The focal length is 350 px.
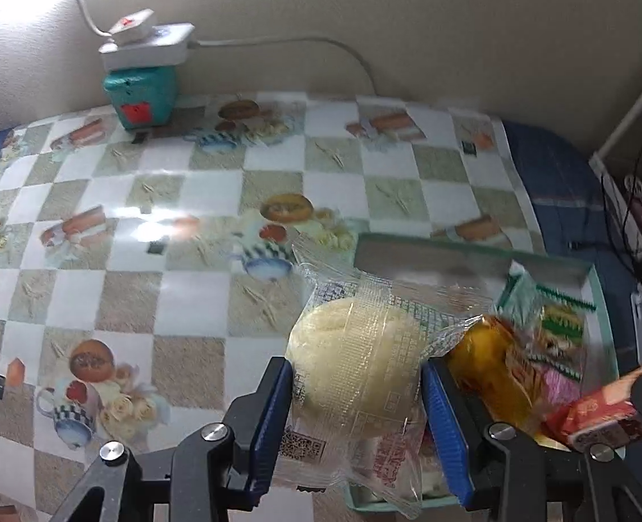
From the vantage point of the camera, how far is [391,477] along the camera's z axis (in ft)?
0.418

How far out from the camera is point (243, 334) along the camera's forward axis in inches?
11.45

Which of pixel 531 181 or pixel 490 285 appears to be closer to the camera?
pixel 490 285

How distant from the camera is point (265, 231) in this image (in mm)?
341

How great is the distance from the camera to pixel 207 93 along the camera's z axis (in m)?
0.442

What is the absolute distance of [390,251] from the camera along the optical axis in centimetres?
32.7

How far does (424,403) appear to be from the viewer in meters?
0.108

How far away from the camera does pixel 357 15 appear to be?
0.358 m

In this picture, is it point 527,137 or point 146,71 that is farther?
point 527,137

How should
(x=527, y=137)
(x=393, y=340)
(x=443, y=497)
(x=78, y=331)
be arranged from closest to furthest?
1. (x=393, y=340)
2. (x=443, y=497)
3. (x=78, y=331)
4. (x=527, y=137)

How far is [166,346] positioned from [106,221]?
0.538ft

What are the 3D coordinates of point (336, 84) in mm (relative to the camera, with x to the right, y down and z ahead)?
(17, -247, 447)

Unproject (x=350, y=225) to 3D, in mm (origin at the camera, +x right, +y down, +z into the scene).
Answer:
(30, -36, 353)

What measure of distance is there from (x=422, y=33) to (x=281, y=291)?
14.62 inches

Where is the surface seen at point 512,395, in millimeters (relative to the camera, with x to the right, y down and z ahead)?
(149, 105, 230)

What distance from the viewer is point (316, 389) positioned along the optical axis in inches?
4.36

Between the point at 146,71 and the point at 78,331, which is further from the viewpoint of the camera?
the point at 146,71

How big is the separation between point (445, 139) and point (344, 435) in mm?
424

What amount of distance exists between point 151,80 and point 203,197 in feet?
0.537

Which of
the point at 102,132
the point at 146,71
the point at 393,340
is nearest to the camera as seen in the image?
the point at 393,340

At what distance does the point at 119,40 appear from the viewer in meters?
0.297

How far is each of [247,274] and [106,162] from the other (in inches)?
10.02

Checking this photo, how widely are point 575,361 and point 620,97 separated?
0.513 meters
